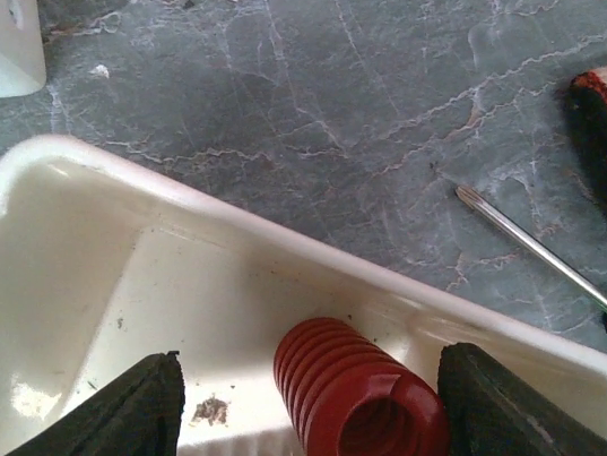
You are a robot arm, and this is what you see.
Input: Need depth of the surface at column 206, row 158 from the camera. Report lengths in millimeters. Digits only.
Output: 133
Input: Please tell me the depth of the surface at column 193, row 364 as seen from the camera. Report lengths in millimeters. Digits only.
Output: 129
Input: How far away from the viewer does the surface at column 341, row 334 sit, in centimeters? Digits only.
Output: 12.0
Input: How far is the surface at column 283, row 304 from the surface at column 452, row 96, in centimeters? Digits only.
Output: 8.9
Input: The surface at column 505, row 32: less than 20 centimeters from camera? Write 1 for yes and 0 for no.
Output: 1
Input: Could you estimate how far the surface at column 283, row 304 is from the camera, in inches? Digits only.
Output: 5.3
